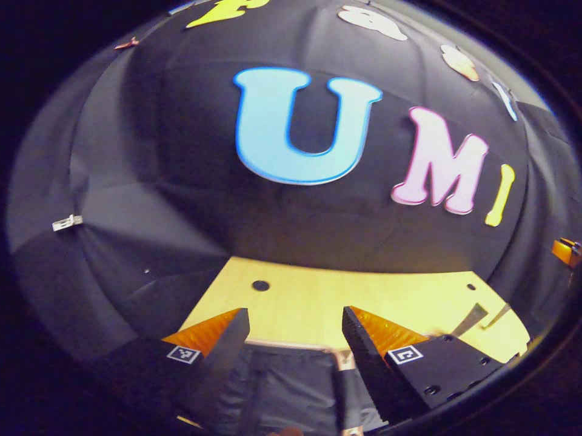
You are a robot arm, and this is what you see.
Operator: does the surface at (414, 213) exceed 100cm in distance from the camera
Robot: No.
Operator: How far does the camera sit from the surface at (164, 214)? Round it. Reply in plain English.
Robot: 50cm or so.
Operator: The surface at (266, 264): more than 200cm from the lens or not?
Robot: No.
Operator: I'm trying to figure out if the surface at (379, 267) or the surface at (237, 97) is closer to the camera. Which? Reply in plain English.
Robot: The surface at (237, 97) is nearer.
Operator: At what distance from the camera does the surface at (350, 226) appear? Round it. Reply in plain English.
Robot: About 53cm.
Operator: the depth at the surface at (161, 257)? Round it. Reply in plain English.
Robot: Roughly 51cm.
